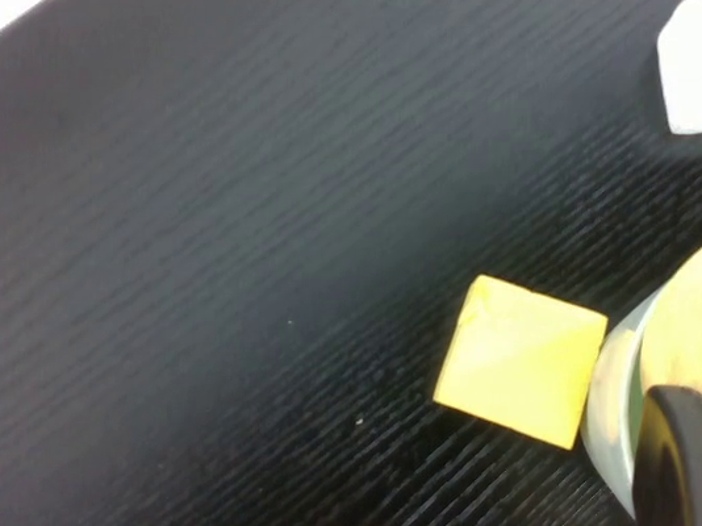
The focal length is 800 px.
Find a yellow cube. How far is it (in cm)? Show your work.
Position in the image: (523, 351)
Edges: (502, 424), (544, 296)
Size in pixels = √((544 − 502)² + (424 − 296)²) = 135 px
Real size ≈ 3.6 cm
Distance from the camera = focal length × real size ÷ size in pixels = 800 × 3.6 ÷ 135 = 21.3 cm
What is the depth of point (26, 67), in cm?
28.5
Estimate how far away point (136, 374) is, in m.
0.258
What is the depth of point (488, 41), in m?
0.286
